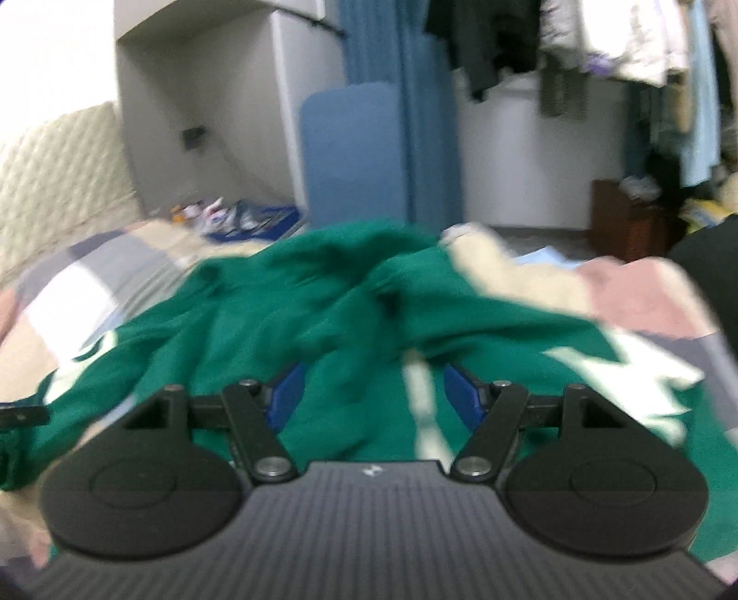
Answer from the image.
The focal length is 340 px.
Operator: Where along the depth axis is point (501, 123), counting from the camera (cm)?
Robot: 178.3 cm
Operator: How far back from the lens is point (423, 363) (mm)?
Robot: 331 mm
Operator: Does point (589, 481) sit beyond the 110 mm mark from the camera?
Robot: no
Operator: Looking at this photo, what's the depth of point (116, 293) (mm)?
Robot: 516 mm
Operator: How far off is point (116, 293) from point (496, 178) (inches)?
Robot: 80.6 in
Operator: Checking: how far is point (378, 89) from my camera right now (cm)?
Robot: 105.8 cm
